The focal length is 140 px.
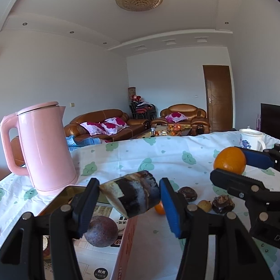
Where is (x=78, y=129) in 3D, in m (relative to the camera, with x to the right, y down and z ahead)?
(-1.106, -0.191, 2.348)

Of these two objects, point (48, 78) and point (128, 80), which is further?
point (128, 80)

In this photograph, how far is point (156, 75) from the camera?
4.23 metres

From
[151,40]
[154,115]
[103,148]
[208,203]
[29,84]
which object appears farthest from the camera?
[154,115]

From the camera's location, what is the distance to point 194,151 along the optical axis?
17.81 inches

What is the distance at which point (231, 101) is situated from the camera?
3537 mm

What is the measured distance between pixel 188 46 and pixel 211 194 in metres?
4.76

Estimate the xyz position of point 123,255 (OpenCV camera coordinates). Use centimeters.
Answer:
(-1.6, 13.2, 11.7)

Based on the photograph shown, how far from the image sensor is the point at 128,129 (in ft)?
9.78

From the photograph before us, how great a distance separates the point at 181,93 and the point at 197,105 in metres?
0.61

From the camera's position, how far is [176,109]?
3.86 meters

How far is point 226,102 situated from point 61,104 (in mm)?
4479

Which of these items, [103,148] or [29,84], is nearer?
[103,148]

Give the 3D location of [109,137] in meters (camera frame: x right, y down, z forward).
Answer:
(-0.520, -0.043, 2.368)

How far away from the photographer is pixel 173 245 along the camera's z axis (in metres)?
0.15

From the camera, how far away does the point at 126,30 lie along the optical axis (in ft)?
8.66

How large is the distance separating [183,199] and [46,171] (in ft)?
1.06

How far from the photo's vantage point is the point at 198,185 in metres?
0.29

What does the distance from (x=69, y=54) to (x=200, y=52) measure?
3.76 m

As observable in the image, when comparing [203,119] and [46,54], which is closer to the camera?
[46,54]

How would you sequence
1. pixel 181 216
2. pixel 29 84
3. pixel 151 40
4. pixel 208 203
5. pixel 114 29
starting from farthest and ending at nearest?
pixel 151 40 → pixel 114 29 → pixel 29 84 → pixel 208 203 → pixel 181 216

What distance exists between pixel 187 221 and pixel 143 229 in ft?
0.52

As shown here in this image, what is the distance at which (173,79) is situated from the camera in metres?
4.06
